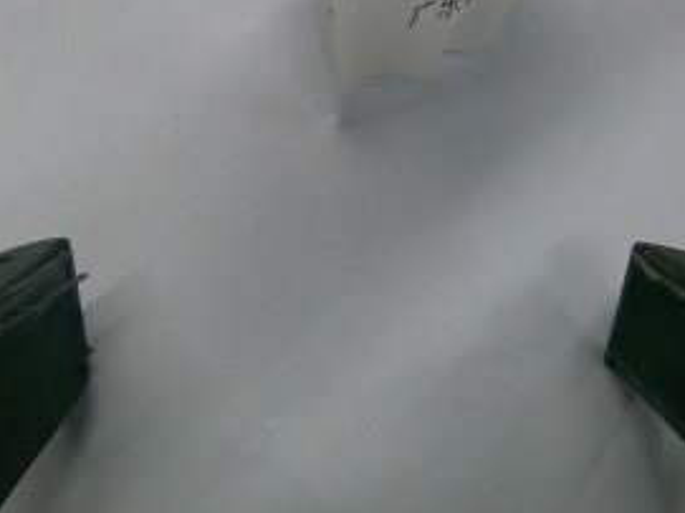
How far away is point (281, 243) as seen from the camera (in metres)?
0.130

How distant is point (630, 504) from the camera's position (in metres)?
0.115

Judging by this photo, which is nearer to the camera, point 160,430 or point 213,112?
point 160,430

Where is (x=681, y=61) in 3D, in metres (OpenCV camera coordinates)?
(0.094, -0.054, 0.159)

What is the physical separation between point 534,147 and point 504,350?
0.180 feet

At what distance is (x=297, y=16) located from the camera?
156 mm

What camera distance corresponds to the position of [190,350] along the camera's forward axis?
0.119 meters

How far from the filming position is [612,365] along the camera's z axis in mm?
121

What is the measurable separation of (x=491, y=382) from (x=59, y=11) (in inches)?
5.90

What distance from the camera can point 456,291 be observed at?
12.9cm

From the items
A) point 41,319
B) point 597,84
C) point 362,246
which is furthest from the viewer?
point 597,84

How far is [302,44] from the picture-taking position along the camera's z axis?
15.2 centimetres

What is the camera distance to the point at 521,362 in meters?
0.124

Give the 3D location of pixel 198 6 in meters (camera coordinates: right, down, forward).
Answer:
(-0.041, -0.070, 0.154)

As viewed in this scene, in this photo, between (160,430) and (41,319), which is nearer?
(41,319)

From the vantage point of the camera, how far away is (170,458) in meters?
0.111

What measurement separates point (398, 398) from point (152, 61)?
0.355 feet

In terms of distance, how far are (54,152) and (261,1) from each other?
0.071 meters

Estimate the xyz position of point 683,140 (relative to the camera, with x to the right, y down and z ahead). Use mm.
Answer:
(89, -30, 150)

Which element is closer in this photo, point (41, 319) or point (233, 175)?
point (41, 319)

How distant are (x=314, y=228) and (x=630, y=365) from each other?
0.235ft

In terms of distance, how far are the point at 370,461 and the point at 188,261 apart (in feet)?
0.199

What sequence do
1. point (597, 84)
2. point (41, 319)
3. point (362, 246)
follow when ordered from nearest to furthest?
point (41, 319) < point (362, 246) < point (597, 84)
